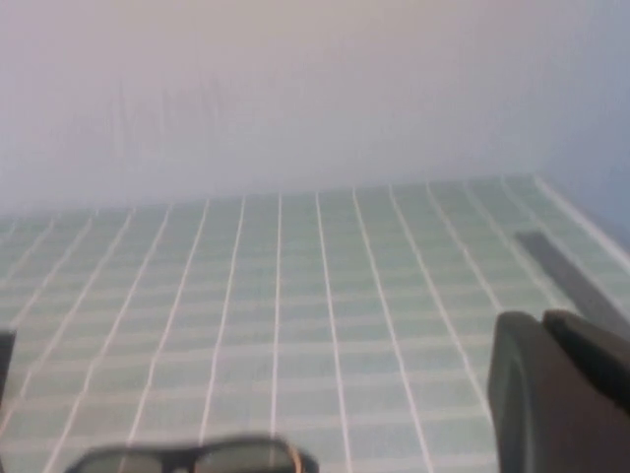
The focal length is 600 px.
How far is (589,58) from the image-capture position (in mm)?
728

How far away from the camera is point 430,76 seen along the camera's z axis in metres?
0.727

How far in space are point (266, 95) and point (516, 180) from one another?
0.347 m

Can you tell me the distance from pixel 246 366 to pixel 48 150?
17.45 inches

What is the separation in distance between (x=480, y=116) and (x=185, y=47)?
37.0 cm

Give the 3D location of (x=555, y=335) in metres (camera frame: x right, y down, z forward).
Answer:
(0.042, 0.015, 0.104)

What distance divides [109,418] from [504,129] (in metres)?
0.584

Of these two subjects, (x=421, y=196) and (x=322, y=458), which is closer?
(x=322, y=458)

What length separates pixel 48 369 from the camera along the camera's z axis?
1.585 feet

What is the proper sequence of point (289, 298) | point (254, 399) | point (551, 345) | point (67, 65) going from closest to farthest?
point (551, 345), point (254, 399), point (289, 298), point (67, 65)

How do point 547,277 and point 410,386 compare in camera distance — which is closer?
point 410,386

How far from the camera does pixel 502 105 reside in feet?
2.464

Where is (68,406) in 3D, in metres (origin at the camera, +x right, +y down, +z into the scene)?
(-0.178, 0.115, 0.440)

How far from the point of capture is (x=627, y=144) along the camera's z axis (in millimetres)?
783

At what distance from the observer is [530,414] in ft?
0.287

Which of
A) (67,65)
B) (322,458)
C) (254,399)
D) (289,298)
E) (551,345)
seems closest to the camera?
(551,345)

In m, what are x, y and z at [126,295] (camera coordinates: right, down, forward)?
(-0.182, 0.045, 0.585)

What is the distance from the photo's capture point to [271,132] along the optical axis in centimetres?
75.0

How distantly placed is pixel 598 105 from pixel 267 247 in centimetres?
45.8

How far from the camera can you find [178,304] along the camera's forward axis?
56.3 centimetres

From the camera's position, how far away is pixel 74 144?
742 millimetres

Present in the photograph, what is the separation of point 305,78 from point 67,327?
0.391 meters

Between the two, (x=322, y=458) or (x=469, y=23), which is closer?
(x=322, y=458)
